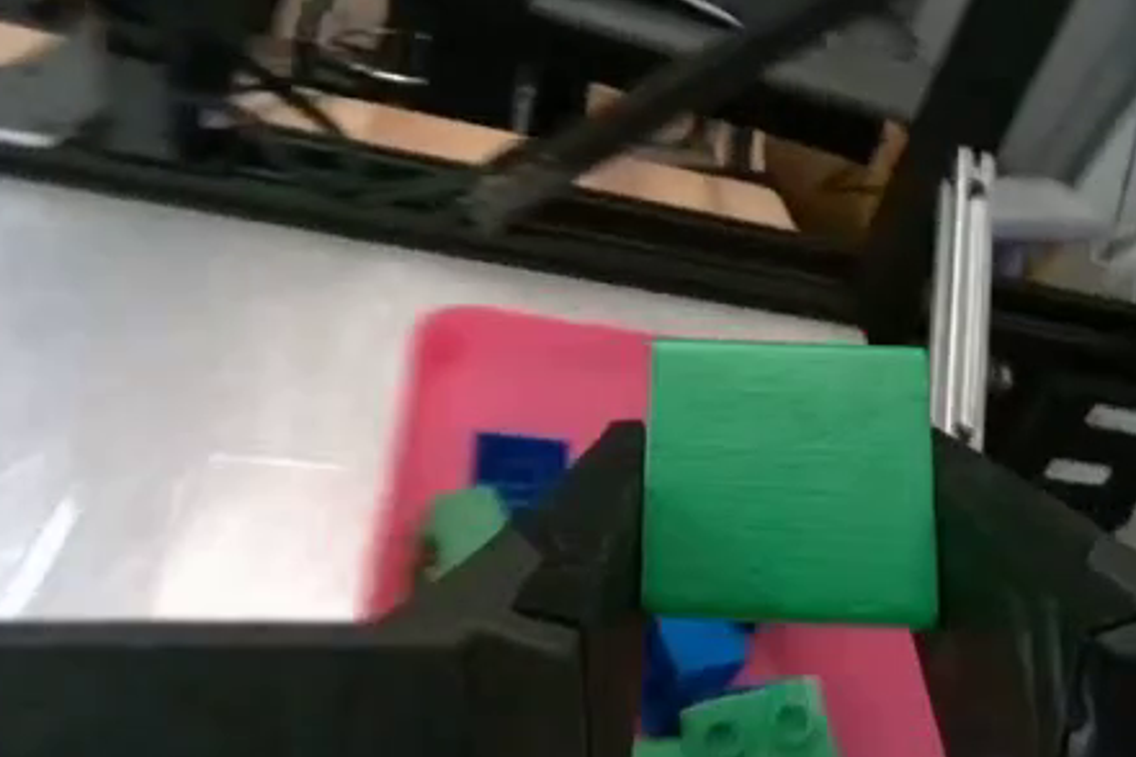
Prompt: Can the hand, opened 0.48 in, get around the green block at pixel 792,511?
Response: No.

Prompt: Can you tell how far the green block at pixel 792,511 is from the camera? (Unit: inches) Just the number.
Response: 3.4

